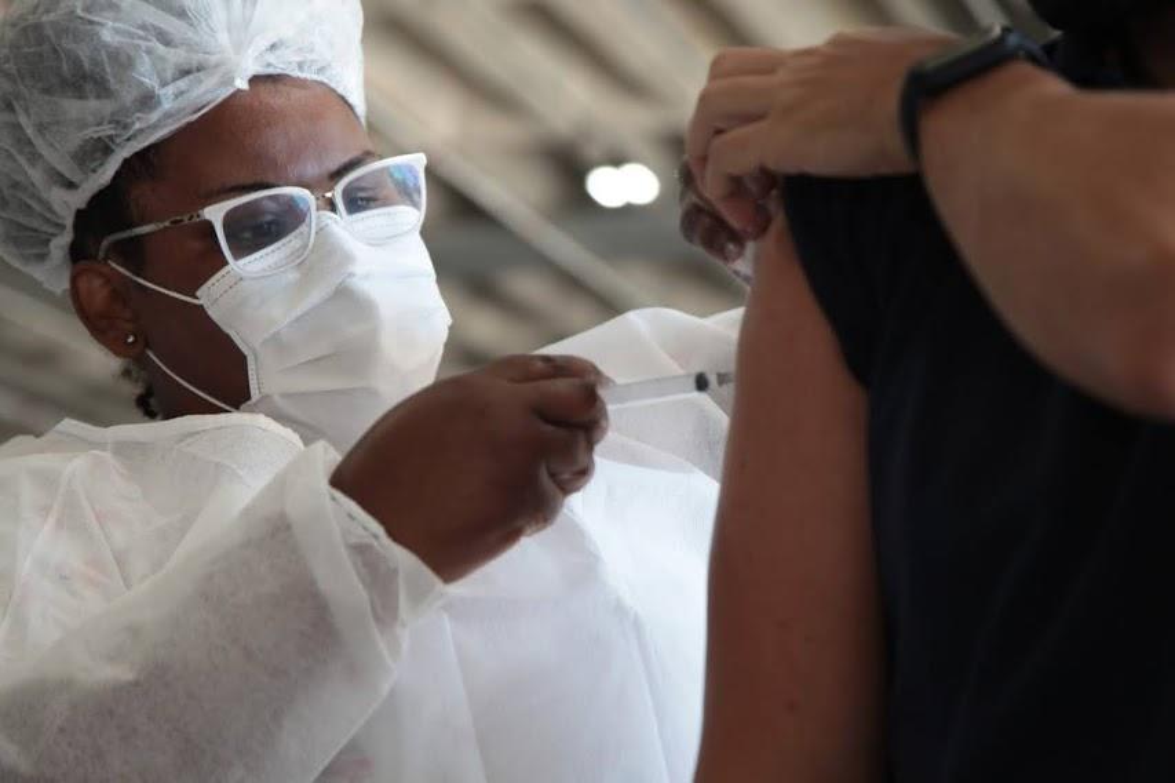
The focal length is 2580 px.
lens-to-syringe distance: 1.18 m.
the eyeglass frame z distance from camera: 1.28 m.
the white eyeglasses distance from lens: 1.27 m.
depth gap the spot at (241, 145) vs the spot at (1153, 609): 0.50 m.
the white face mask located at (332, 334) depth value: 1.28 m.
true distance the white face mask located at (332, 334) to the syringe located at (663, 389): 0.19 m.
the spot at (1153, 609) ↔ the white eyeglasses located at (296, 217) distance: 0.61 m.
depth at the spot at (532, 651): 1.15 m.
